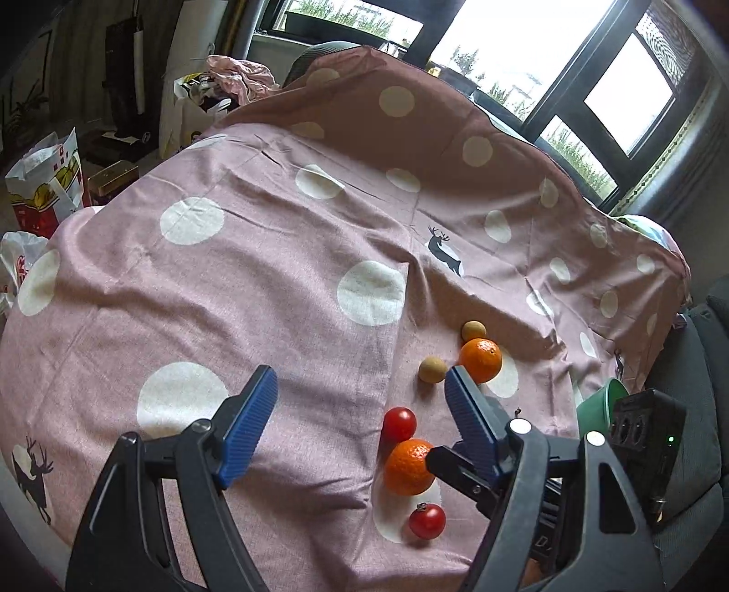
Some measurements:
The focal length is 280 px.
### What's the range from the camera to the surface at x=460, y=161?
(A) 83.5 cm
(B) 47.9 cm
B

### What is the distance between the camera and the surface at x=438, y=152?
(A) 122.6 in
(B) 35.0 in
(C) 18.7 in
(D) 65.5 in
C

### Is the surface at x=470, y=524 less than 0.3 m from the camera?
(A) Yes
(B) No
A

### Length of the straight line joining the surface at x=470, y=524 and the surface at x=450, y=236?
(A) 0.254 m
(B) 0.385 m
B

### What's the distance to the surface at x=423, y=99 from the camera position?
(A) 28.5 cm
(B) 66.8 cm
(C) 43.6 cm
C

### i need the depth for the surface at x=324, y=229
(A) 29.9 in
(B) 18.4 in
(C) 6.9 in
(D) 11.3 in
D

